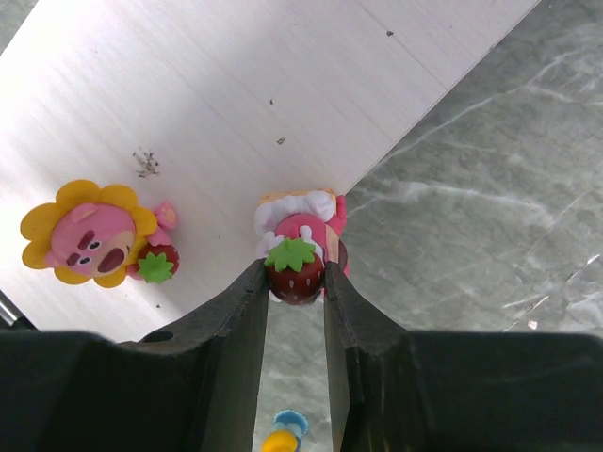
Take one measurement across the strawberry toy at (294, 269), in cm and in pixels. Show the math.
Actual size ≈ 2.4 cm
Edge pixels: (294, 239), (294, 304)
Size in the image = 304 - 239 = 65 px
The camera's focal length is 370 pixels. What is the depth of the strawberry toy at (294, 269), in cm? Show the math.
Distance = focal length · actual size / size in the image = 370 · 2.4 / 65 = 13.7 cm
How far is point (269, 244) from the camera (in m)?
0.151
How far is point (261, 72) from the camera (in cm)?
19.2
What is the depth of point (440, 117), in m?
0.242
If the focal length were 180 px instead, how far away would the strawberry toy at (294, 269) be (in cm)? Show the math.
Distance = focal length · actual size / size in the image = 180 · 2.4 / 65 = 6.6 cm
